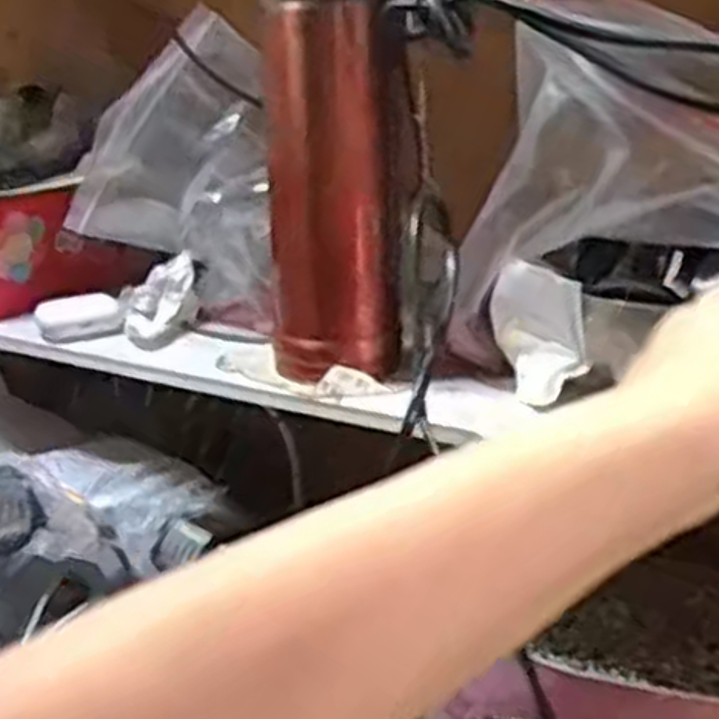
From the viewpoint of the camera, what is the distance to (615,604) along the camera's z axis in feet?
2.20

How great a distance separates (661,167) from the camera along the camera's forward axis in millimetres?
490

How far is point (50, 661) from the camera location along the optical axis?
251mm

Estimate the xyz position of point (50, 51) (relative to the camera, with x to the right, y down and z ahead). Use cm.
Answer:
(-28.5, -28.3, 97.8)

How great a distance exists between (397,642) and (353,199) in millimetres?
372

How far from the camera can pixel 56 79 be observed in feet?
3.27

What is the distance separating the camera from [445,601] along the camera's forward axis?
0.28 m

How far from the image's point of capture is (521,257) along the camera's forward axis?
0.56 m

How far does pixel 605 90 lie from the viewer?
492mm

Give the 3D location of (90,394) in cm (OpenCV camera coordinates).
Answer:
(-25.4, 3.3, 99.4)

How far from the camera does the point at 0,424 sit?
0.82 metres

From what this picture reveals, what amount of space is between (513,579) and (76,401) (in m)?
0.76

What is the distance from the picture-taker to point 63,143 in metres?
0.89

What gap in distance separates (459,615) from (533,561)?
2.5 cm

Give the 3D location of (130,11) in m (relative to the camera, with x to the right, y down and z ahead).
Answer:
(-0.211, -0.317, 0.986)

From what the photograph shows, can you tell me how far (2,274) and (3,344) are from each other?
57 millimetres
